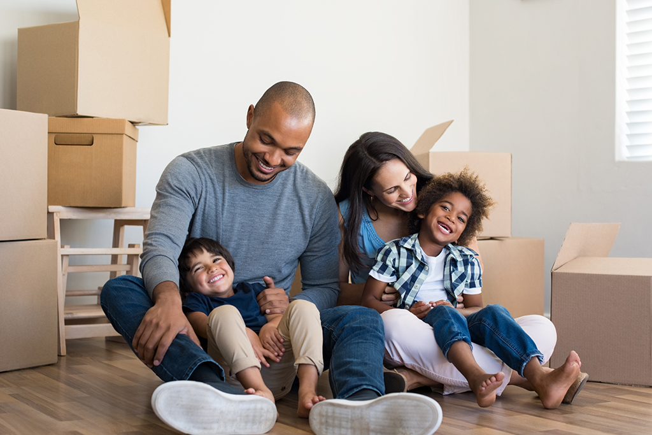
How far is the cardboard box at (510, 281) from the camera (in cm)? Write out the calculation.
Edges: (512, 236), (513, 317)
True span ≈ 27.3 cm
Apparent span = √((513 - 512)² + (317 - 236)²) = 81 px
Focal length ≈ 600 px
Depth = focal length · true span / apparent span = 600 · 27.3 / 81 = 202.2 cm
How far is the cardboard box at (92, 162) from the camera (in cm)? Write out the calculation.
Edges: (47, 162), (136, 162)
True span ≈ 28.1 cm
Apparent span = 136 - 47 = 89 px
Depth = focal length · true span / apparent span = 600 · 28.1 / 89 = 189.4 cm
